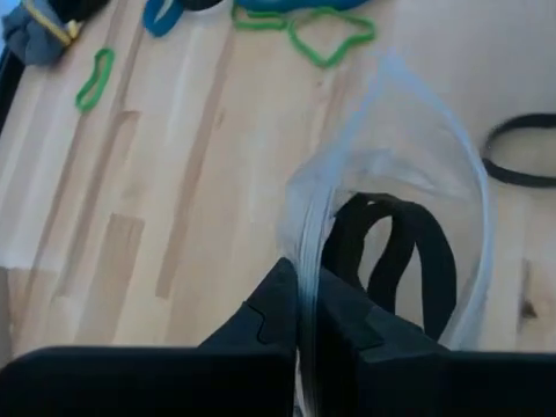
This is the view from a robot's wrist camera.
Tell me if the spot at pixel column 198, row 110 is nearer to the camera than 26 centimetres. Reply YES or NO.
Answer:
NO
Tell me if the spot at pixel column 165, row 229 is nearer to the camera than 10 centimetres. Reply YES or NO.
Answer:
NO
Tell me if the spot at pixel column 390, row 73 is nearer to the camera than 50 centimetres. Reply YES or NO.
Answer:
YES
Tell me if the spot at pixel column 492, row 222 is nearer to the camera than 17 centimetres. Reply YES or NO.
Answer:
NO
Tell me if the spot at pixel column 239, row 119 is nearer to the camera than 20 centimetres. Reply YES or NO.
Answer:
NO
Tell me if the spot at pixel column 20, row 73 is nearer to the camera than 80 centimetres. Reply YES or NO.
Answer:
YES
